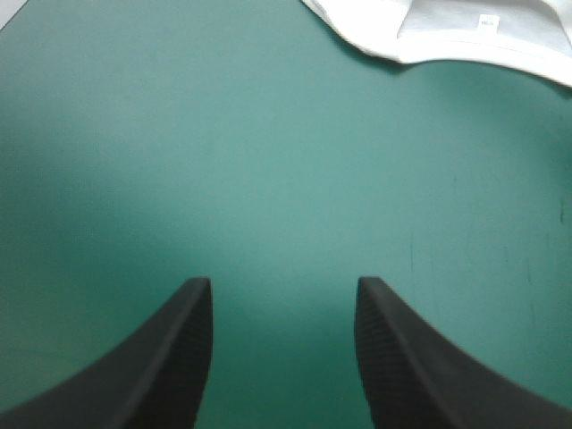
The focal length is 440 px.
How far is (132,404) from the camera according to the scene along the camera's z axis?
64 mm

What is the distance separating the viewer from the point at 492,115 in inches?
13.78

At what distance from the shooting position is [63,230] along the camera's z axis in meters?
0.39

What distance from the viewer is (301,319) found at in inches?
13.24

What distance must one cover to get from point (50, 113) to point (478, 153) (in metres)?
0.38

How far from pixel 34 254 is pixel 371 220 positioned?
29.0 centimetres

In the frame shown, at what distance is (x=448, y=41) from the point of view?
37.2 cm

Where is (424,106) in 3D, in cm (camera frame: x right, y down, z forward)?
(11.5, -7.0, 36.1)

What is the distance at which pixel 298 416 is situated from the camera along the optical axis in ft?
1.05

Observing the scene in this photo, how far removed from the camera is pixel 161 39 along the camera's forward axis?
42.3cm

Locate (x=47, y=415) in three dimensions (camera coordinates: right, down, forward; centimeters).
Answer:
(-3.2, 3.0, 6.1)

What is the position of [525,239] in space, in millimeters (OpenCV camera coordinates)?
(177, 35, 324)

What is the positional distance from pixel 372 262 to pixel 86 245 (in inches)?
9.48

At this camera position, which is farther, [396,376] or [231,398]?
[231,398]

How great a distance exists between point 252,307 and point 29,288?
196mm

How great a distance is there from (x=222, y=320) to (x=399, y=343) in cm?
28.0

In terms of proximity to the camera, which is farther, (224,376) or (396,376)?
(224,376)

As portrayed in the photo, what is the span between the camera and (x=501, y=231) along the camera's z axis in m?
0.33

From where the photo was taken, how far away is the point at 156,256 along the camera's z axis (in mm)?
368

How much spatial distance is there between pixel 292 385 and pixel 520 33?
1.087ft
